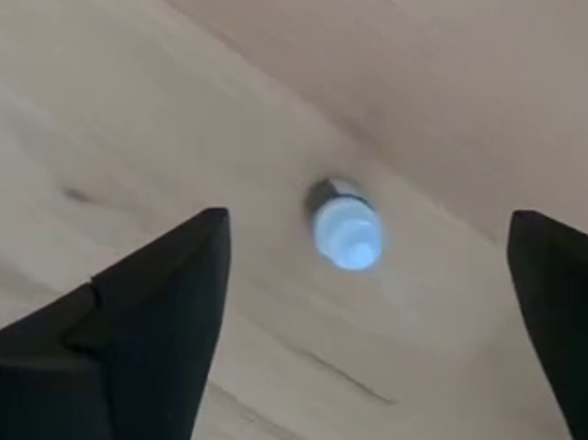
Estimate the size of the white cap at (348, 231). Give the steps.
True size ≈ 2.0 cm
Edges: (348, 196), (348, 268)
Apparent size = 268 - 196 = 72 px
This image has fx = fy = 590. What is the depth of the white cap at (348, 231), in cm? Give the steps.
Depth = focal length · true size / apparent size = 590 · 2.0 / 72 = 16.4 cm
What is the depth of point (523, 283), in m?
0.101
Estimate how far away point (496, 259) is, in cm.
20.3
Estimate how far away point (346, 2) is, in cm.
18.4
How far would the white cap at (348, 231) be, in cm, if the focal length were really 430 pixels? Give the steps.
Depth = focal length · true size / apparent size = 430 · 2.0 / 72 = 11.9 cm
